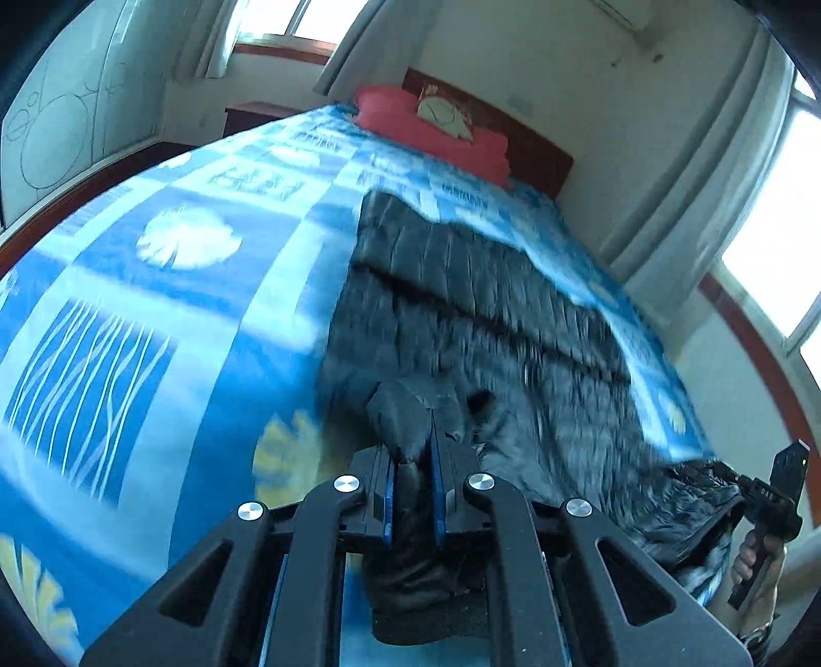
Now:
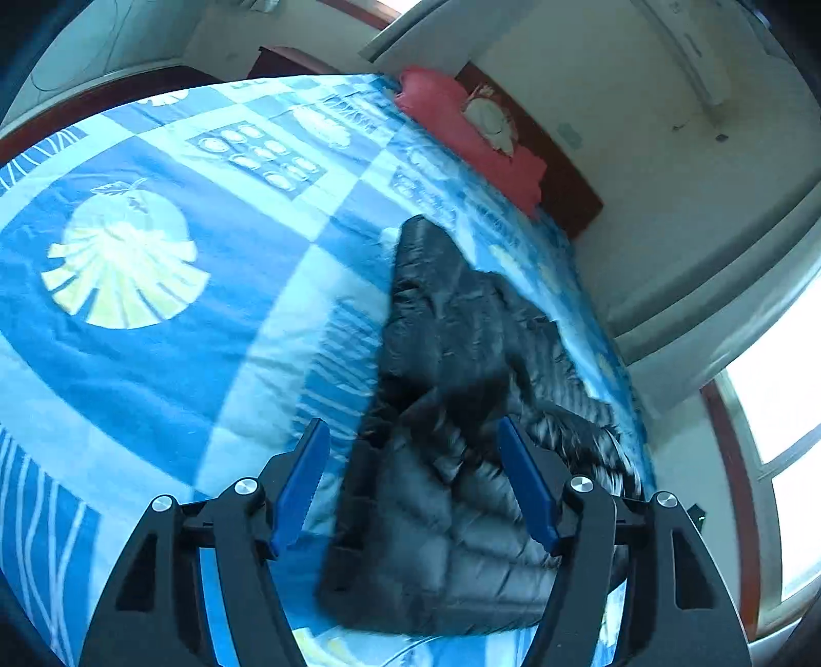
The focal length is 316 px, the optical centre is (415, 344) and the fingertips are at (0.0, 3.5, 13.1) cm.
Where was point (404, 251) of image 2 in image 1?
[363, 210]
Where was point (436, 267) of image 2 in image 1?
[388, 214]
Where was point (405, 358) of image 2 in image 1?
[364, 255]
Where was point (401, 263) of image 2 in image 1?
[362, 217]
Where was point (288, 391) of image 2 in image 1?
[297, 282]
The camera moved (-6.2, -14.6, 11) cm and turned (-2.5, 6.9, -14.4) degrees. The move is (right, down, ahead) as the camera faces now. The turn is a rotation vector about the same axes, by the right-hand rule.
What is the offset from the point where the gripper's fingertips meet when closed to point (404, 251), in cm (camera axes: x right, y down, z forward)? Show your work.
In image 1: (363, 210)
Lens distortion: too large to triangulate
Depth ≈ 30.4 cm
Right of the camera ≈ -1.0 cm
Down from the camera ≈ -9.2 cm
From the fingertips = (right, down, depth) − fingertips = (-1.0, -9.2, 30.4) − (0.0, 3.5, 13.1) = (-1.0, -12.7, 17.3) cm
Between the fingers? no
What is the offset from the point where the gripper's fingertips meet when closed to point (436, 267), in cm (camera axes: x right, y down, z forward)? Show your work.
In image 1: (388, 214)
Lens distortion: too large to triangulate
Depth ≈ 30.6 cm
Right of the camera ≈ 2.1 cm
Down from the camera ≈ -7.6 cm
From the fingertips = (right, down, depth) − fingertips = (2.1, -7.6, 30.6) − (0.0, 3.5, 13.1) = (2.1, -11.1, 17.5) cm
Between the fingers? no
